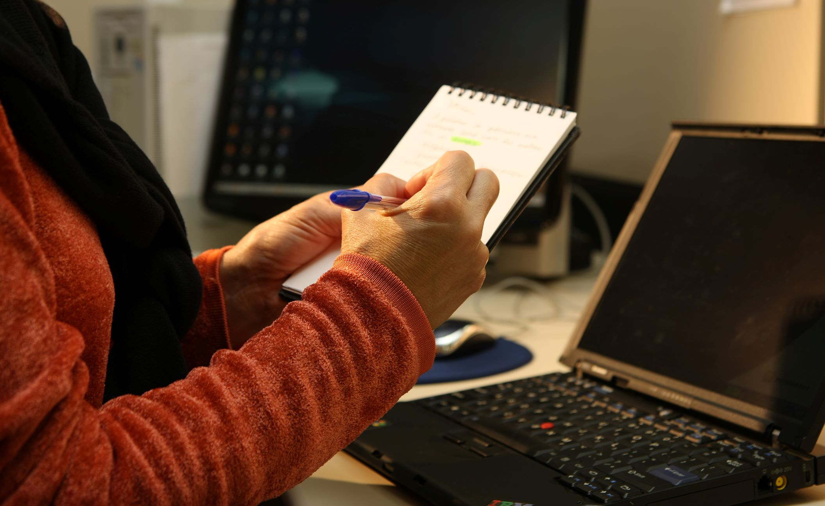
Hey, how wide's the blue ballpoint pen at pixel column 363, row 200? 0.4 inches.
Before I go further, how long is the spiral notepad at pixel column 490, row 147? 9.0 inches.
What's the camera's distance to the blue ballpoint pen at pixel column 363, row 200? 27.6 inches.
So how far away from us is the spiral notepad at pixel column 490, row 147 in this picture? 31.7 inches.
Using depth, how far is the spiral notepad at pixel column 490, row 147 from the blue ballpoint pen at pixel column 363, row 200? 5.5 inches.
